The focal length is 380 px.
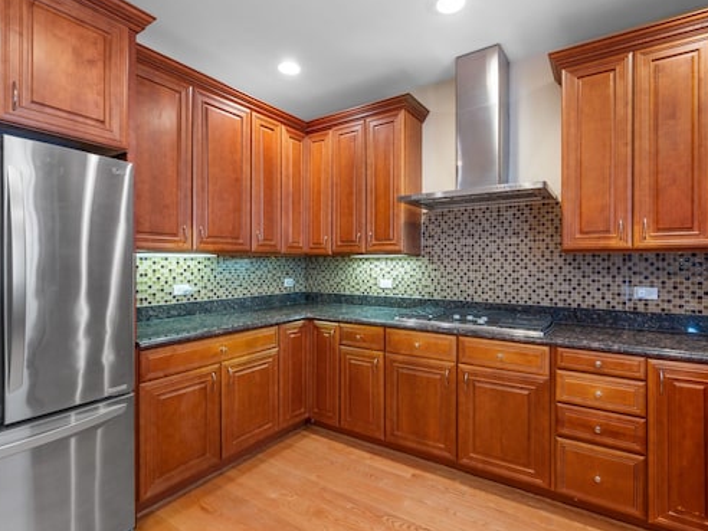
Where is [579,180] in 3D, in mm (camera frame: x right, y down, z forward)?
(1315, -494, 2180)

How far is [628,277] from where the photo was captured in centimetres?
233

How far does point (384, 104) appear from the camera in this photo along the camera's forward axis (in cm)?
300

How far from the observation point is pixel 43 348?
1.58 m

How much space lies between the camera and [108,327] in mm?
1787

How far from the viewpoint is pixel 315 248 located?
337 cm

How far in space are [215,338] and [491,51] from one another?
8.49 ft

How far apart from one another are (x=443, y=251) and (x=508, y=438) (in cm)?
144

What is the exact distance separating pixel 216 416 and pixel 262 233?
1350 mm

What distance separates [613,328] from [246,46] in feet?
9.67

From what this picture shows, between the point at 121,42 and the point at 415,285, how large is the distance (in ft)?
8.09

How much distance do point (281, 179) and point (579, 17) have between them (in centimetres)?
230

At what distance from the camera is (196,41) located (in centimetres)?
249

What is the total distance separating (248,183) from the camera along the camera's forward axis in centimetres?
293

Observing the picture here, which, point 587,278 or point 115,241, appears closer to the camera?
point 115,241

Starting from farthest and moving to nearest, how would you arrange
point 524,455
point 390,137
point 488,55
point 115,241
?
point 390,137
point 488,55
point 524,455
point 115,241

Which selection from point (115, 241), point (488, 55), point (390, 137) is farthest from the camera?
point (390, 137)

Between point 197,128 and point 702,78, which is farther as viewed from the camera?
point 197,128

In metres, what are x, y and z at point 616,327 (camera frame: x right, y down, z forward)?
(1.65, 0.39, 2.33)

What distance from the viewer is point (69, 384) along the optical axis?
1667mm

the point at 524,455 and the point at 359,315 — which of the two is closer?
the point at 524,455

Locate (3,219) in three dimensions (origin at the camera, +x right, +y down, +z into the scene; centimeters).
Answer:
(-129, -17, 148)

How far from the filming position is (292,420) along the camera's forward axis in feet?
9.62
